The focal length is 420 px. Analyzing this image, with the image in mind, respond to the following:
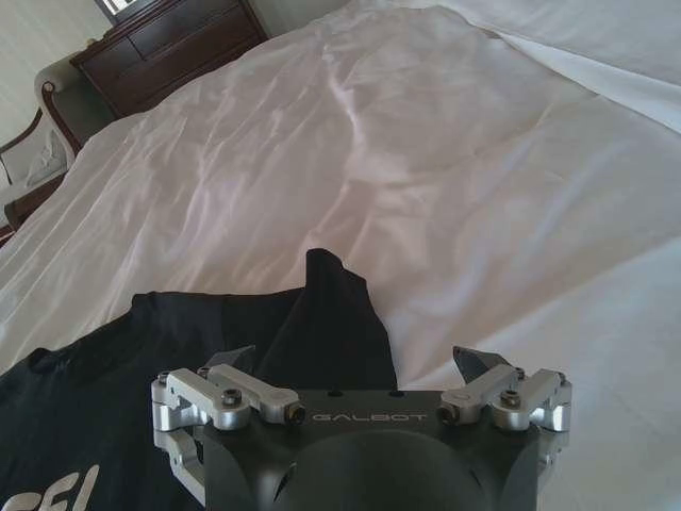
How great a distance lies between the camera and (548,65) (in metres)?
0.445

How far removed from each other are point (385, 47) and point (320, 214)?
1.404 ft

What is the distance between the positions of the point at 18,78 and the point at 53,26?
0.472 metres

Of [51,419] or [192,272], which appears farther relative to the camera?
[192,272]

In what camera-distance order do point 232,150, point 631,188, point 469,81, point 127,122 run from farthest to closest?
1. point 127,122
2. point 232,150
3. point 469,81
4. point 631,188

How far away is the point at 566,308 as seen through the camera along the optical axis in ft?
0.804

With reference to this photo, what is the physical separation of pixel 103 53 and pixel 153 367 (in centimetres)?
282.5

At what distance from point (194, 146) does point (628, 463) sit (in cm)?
83.2

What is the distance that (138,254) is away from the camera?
1.905 ft

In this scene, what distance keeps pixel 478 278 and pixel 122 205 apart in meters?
0.666

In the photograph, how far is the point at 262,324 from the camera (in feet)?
1.147

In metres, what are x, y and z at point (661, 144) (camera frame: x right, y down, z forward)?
(0.230, -0.082, 0.290)

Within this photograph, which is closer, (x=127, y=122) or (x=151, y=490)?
(x=151, y=490)

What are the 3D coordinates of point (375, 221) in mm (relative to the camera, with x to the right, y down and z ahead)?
(39, -37, 404)

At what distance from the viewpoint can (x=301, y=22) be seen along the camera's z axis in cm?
294.2

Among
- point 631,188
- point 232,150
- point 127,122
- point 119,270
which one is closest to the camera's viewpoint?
point 631,188

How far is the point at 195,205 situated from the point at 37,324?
271 mm

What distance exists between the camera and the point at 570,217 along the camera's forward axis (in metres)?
0.287

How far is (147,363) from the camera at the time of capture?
0.390 meters

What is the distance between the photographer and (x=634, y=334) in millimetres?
217

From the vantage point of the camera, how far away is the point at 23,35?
2.772 meters

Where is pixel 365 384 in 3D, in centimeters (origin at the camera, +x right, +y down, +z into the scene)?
(2.0, 8.2, 27.3)
